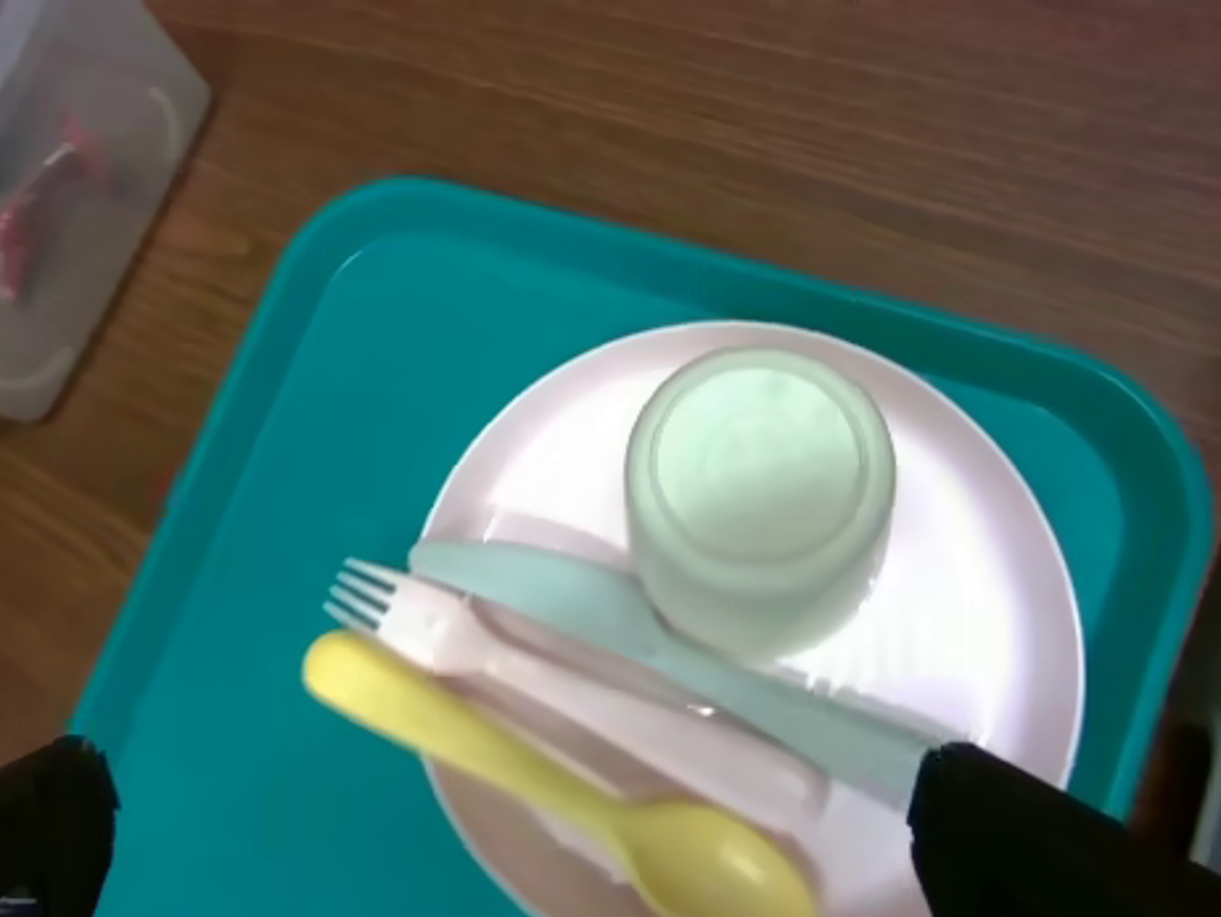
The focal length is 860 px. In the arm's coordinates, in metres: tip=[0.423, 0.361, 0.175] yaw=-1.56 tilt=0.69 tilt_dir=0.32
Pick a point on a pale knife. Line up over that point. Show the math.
Pale knife: pixel (730, 685)
Where the gripper would land: (652, 712)
Offset right in the picture ≈ 0.022 m
Offset up in the picture ≈ 0.008 m
Picture right, in the arm's axes = (cos(yaw), sin(yaw)) = (cos(-1.56), sin(-1.56)) = (0.011, -1.000)
Picture up, in the arm's axes = (-sin(yaw), cos(yaw)) = (1.000, 0.011)
Move = offset right × picture right + offset up × picture up = 0.022 × (0.011, -1.000) + 0.008 × (1.000, 0.011) = (0.008, -0.022) m
Target = tip + move = (0.423, 0.361) + (0.008, -0.022) = (0.431, 0.339) m
Length of the move = √(0.008² + (-0.022)²) = 0.023 m
Lined up before the move (within 0.02 m)? 0.023 ≥ 0.02, so no
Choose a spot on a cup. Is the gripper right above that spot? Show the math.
Cup: pixel (757, 498)
Where the gripper would land: (652, 712)
Offset right in the picture ≈ 0.031 m
Offset up in the picture ≈ 0.050 m
Picture right, in the arm's axes = (cos(yaw), sin(yaw)) = (cos(-1.56), sin(-1.56)) = (0.011, -1.000)
Picture up, in the arm's axes = (-sin(yaw), cos(yaw)) = (1.000, 0.011)
Move = offset right × picture right + offset up × picture up = 0.031 × (0.011, -1.000) + 0.050 × (1.000, 0.011) = (0.050, -0.030) m
Target = tip + move = (0.423, 0.361) + (0.050, -0.030) = (0.473, 0.331) m
Length of the move = √(0.050² + (-0.030)²) = 0.058 m
Lined up (within 0.02 m)? 0.058 ≥ 0.02, so no
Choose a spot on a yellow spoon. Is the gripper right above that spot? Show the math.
Yellow spoon: pixel (545, 796)
Where the gripper would land: (652, 712)
Offset right in the picture ≈ -0.029 m
Offset up in the picture ≈ -0.023 m
Picture right, in the arm's axes = (cos(yaw), sin(yaw)) = (cos(-1.56), sin(-1.56)) = (0.011, -1.000)
Picture up, in the arm's axes = (-sin(yaw), cos(yaw)) = (1.000, 0.011)
Move = offset right × picture right + offset up × picture up = -0.029 × (0.011, -1.000) + (-0.023) × (1.000, 0.011) = (-0.023, 0.029) m
Target = tip + move = (0.423, 0.361) + (-0.023, 0.029) = (0.400, 0.390) m
Length of the move = √((-0.023)² + 0.029²) = 0.037 m
Lined up (within 0.02 m)? 0.037 ≥ 0.02, so no
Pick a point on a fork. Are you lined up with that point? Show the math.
Fork: pixel (426, 627)
Where the gripper would land: (652, 712)
Offset right in the picture ≈ -0.066 m
Offset up in the picture ≈ 0.024 m
Picture right, in the arm's axes = (cos(yaw), sin(yaw)) = (cos(-1.56), sin(-1.56)) = (0.011, -1.000)
Picture up, in the arm's axes = (-sin(yaw), cos(yaw)) = (1.000, 0.011)
Move = offset right × picture right + offset up × picture up = -0.066 × (0.011, -1.000) + 0.024 × (1.000, 0.011) = (0.023, 0.066) m
Target = tip + move = (0.423, 0.361) + (0.023, 0.066) = (0.446, 0.427) m
Length of the move = √(0.023² + 0.066²) = 0.070 m
Lined up (within 0.02 m)? 0.070 ≥ 0.02, so no
